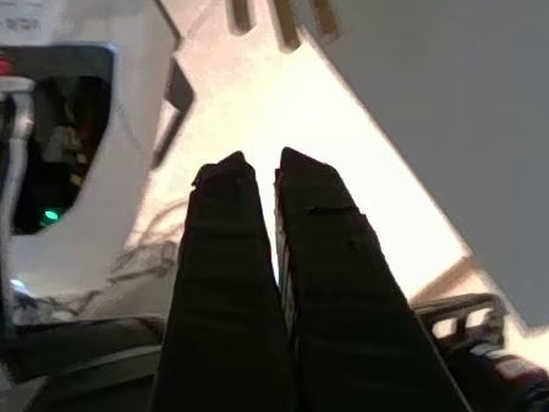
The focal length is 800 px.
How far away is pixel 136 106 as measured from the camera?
2.959 feet

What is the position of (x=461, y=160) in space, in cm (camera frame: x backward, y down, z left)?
(-27.8, -1.5, -6.2)

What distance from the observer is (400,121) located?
0.29 metres

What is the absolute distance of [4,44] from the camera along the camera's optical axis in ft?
2.41

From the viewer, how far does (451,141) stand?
281 millimetres

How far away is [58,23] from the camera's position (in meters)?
0.76

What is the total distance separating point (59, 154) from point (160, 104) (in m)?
0.15

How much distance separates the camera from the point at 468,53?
0.28 meters

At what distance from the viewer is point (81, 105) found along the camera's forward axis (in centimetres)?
90.7

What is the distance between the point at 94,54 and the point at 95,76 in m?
0.04

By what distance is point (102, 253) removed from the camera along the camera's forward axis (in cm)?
108.6

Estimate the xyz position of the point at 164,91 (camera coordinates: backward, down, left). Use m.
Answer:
(-0.908, -0.131, 0.131)

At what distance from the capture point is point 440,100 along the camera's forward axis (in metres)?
0.28

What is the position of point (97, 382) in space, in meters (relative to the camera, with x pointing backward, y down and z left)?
(-0.554, 0.126, 0.128)

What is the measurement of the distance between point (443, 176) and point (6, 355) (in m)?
0.44
